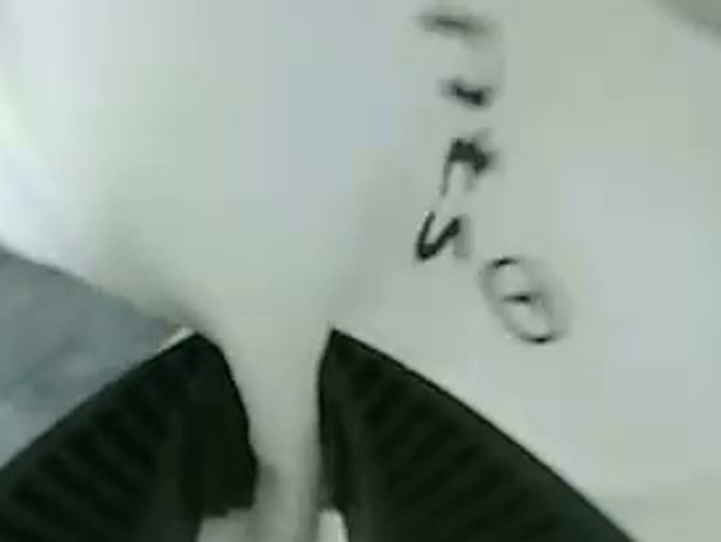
Q1. Range to pixel <278, 67>?
A) 13.9 cm
B) 9.2 cm
A1. A) 13.9 cm

Q2. What is the Euclidean distance between pixel <542, 265> and pixel <294, 326>?
A) 6.0 cm
B) 3.1 cm
A2. B) 3.1 cm

Q3. Estimate the camera's range to pixel <592, 448>.
A) 8.6 cm
B) 27.7 cm
C) 15.4 cm
D) 4.8 cm
A3. C) 15.4 cm

Q4. distance camera pixel <294, 326>
A) 7.6 cm
B) 14.5 cm
C) 4.0 cm
D) 2.1 cm
A4. B) 14.5 cm

Q5. Which of pixel <542, 265> and pixel <48, 506> is the camera farther from?
A) pixel <48, 506>
B) pixel <542, 265>
A5. B) pixel <542, 265>

